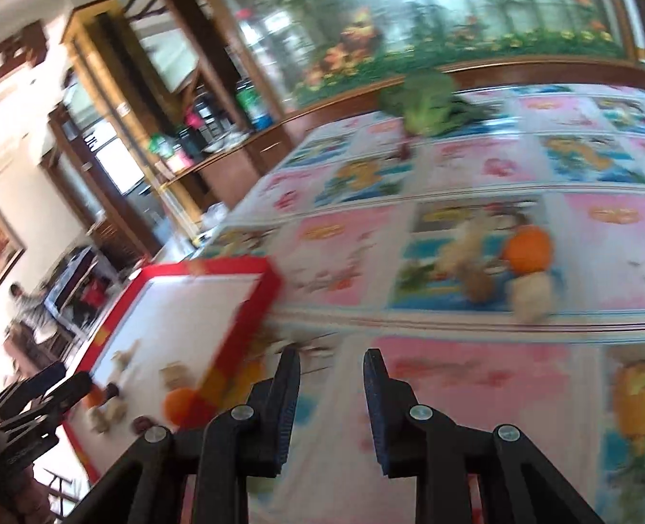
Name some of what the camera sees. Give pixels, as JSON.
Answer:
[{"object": "picture-patterned worktop", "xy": [621, 225]}, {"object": "floral patterned tablecloth", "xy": [501, 253]}]

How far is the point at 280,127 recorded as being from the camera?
1.406 meters

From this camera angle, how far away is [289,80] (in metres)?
1.287

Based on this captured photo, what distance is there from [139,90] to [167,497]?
2393 mm

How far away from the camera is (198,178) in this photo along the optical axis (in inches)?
80.22

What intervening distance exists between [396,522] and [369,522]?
1.4cm

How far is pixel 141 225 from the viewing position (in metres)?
3.215

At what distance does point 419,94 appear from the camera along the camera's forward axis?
35.2cm

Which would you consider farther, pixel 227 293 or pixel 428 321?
pixel 227 293

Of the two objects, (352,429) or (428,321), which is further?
(428,321)

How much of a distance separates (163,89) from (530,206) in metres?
2.408

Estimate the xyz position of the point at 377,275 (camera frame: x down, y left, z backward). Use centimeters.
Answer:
(1.1, -4.3, -22.7)

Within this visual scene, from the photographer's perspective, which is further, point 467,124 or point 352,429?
point 467,124

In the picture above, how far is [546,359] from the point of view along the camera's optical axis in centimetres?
11.7

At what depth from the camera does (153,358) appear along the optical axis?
0.258 meters

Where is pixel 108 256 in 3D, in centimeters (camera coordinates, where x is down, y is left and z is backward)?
(-13.7, 315.0, -350.3)

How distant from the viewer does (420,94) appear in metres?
0.352

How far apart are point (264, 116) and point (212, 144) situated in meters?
0.336
